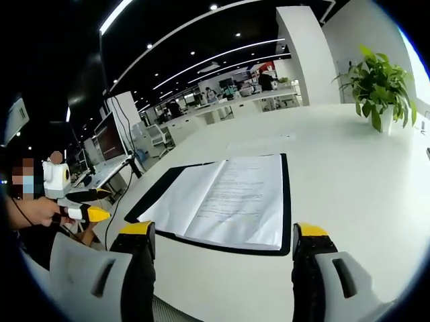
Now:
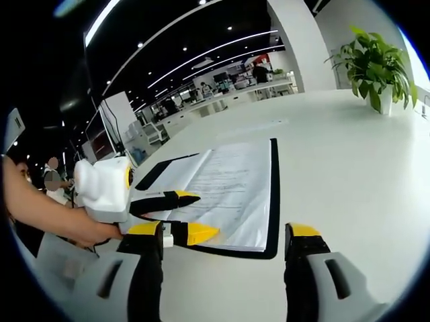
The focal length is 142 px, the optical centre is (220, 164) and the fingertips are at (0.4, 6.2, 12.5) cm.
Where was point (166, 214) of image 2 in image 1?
[190, 218]
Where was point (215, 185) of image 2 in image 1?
[233, 194]
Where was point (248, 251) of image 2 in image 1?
[266, 249]
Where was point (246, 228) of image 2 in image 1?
[265, 230]
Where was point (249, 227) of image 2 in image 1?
[268, 230]
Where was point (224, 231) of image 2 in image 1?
[245, 233]
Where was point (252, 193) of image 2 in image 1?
[267, 202]
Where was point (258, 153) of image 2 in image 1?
[270, 167]
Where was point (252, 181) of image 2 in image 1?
[267, 192]
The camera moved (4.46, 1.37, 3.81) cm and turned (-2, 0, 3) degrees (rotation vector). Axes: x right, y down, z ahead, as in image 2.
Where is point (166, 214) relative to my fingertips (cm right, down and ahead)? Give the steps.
Same point in image 1: (190, 218)
Lens distortion: too large to triangulate
Estimated depth ≈ 25.7 cm
Right of the camera ≈ -10.8 cm
Down from the camera ≈ 10.1 cm
From the fingertips = (right, down, depth) - fingertips = (-10.8, 10.1, 25.7) - (0.4, 6.2, 12.5) = (-11.2, 3.9, 13.2) cm
If I closed now, would that point be between the fingertips? no
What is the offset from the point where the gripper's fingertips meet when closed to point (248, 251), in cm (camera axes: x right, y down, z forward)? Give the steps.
Same point in image 1: (266, 249)
Lens distortion: too large to triangulate
Estimated depth ≈ 15.3 cm
Right of the camera ≈ 3.5 cm
Down from the camera ≈ 11.1 cm
From the fingertips = (right, down, depth) - fingertips = (3.5, 11.1, 15.3) - (0.4, 6.2, 12.5) = (3.1, 4.9, 2.8) cm
If I closed now, would that point be between the fingertips? no
